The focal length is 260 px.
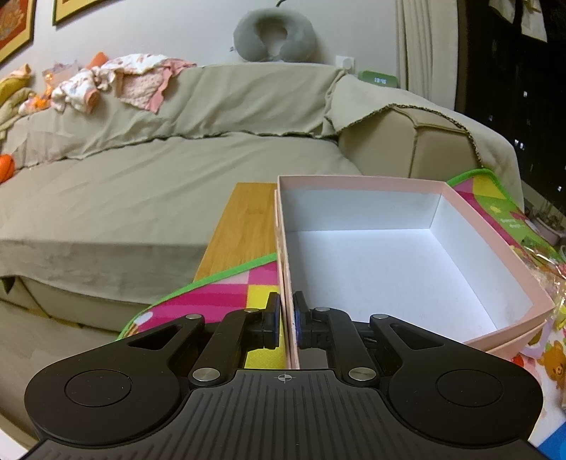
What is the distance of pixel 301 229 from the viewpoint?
27.5 centimetres

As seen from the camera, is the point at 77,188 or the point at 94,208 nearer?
the point at 94,208

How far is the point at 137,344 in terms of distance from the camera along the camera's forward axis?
70mm

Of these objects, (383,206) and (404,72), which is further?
(404,72)

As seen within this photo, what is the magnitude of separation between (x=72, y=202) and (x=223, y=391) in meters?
0.717

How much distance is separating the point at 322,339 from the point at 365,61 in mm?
1276

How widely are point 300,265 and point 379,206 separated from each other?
106 mm

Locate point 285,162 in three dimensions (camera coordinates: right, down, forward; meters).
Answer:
(0.002, -0.187, 0.676)

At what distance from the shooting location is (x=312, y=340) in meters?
0.092

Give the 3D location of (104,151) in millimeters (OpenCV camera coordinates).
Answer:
(-733, -337, 859)

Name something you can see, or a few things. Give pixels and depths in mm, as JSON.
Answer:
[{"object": "open pink box", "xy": [357, 184], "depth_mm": 249}, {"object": "covered sofa", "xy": [142, 177], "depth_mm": 598}]

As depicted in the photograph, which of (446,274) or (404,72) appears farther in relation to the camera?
(404,72)

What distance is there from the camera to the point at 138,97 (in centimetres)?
80.8

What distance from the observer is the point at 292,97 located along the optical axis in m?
0.870

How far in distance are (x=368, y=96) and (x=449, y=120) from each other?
25.1 cm

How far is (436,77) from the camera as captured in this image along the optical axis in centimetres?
62.8

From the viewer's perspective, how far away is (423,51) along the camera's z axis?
62.4 centimetres

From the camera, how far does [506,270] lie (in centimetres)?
16.2
